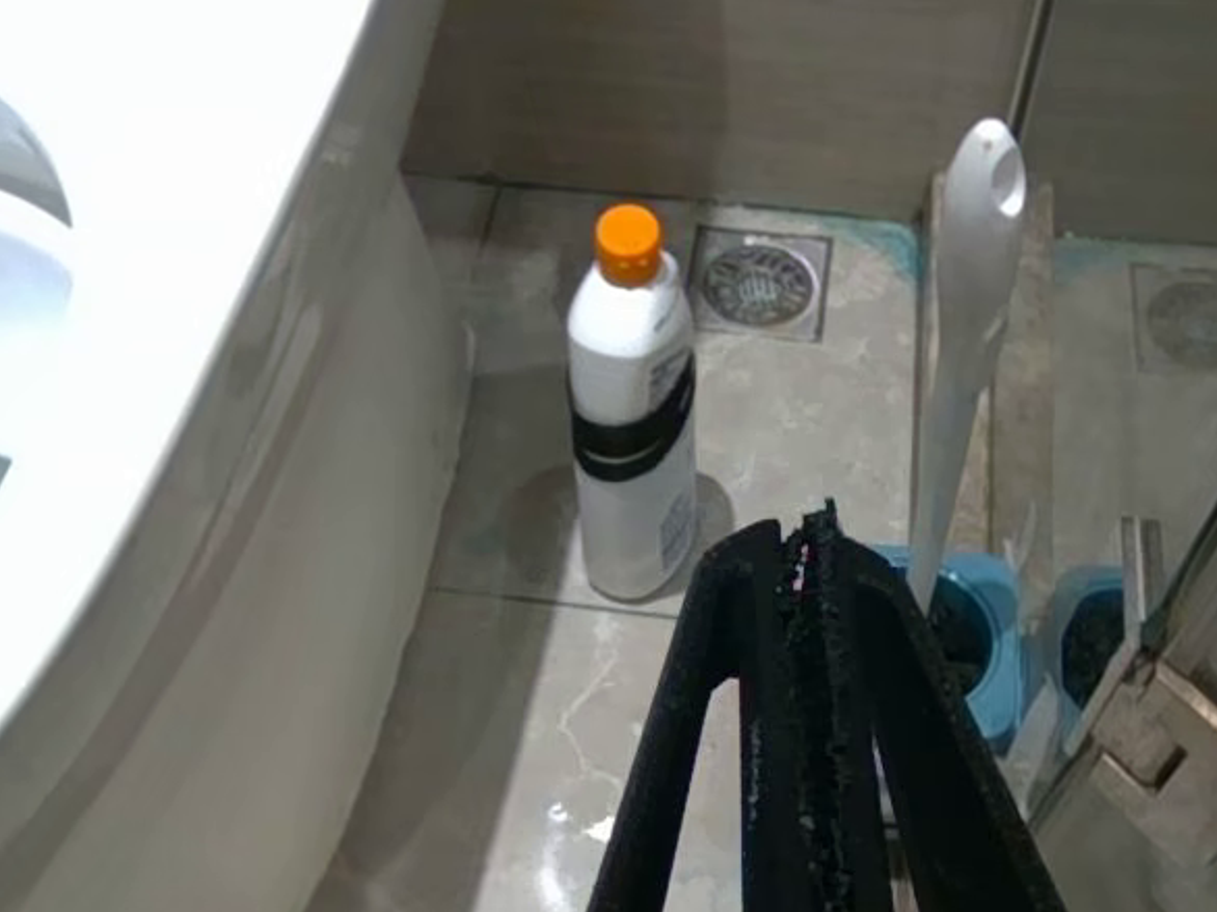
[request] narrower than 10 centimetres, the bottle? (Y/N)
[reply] Y
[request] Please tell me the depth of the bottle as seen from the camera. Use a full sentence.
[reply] The estimated depth of the bottle from the camera is 64.4 centimetres.
